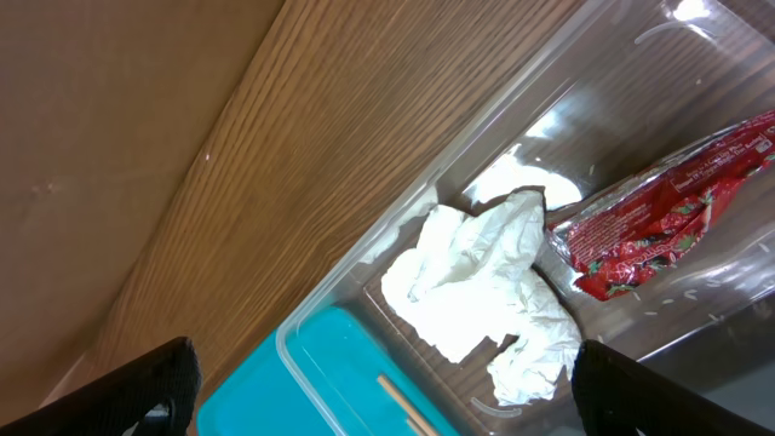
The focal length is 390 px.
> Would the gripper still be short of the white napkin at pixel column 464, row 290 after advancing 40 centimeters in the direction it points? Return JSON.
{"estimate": false}
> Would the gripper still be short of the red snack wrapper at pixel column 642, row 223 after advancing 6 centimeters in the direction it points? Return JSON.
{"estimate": true}
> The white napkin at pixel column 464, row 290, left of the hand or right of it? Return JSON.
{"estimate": "right"}
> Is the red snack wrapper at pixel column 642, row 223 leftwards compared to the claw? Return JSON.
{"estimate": false}
